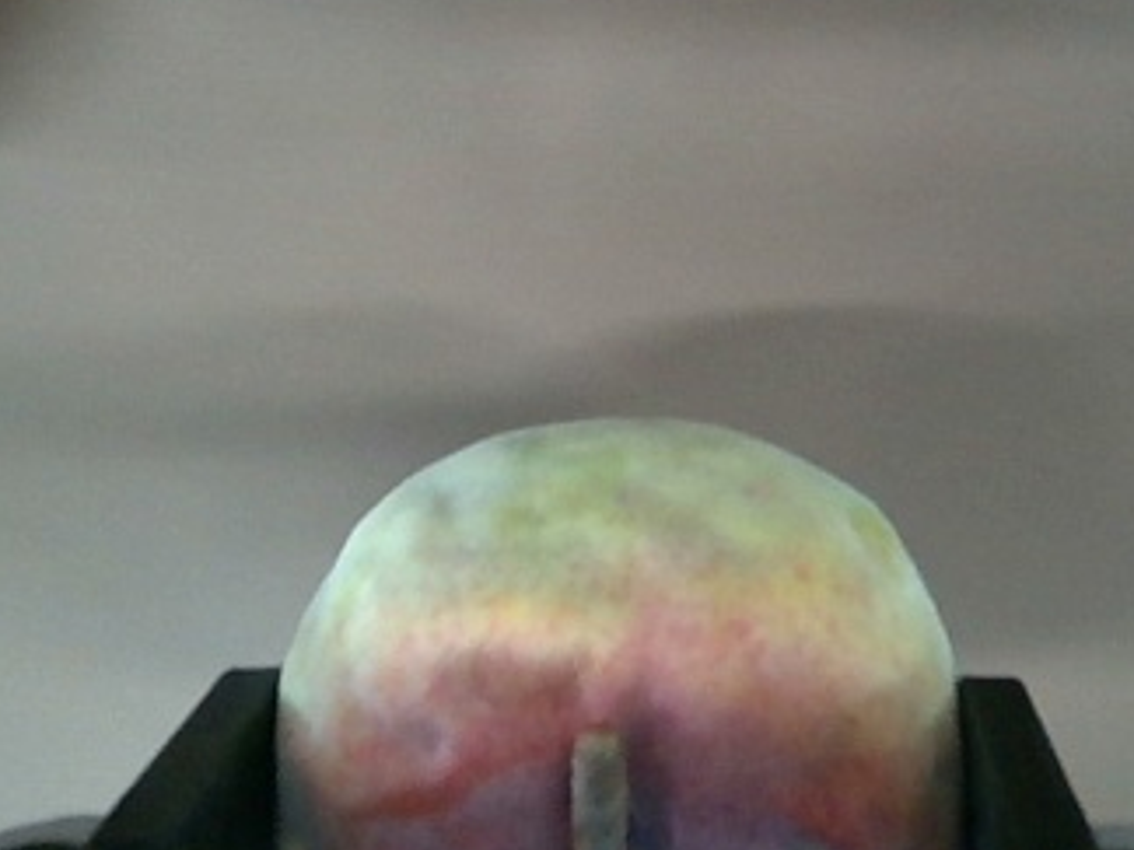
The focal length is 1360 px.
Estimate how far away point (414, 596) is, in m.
0.132
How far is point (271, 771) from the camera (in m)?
0.147
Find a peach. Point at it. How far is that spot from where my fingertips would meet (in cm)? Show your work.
Where the fingertips would meet: pixel (633, 725), depth ≈ 16.4 cm
Peach: pixel (617, 683), depth ≈ 12.6 cm
Ahead = object depth - fingertip depth = 12.6 - 16.4 = -3.8 cm
Right of the fingertips ≈ 0.1 cm
Down from the fingertips ≈ -1.8 cm
Distance = √(ahead² + right² + down²) = √((-3.8)² + 0.1² + (-1.8)²) = 4.2 cm
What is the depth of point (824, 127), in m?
0.196
